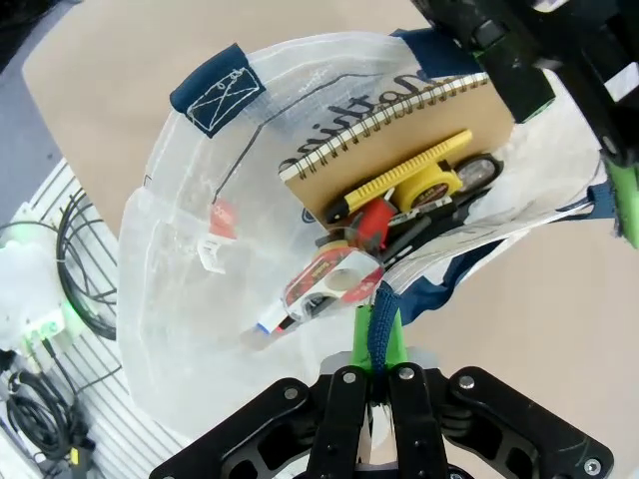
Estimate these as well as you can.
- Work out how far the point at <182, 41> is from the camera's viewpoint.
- 35.3 centimetres
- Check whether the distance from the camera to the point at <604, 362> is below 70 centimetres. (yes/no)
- yes
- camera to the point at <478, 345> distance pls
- 36.8 centimetres
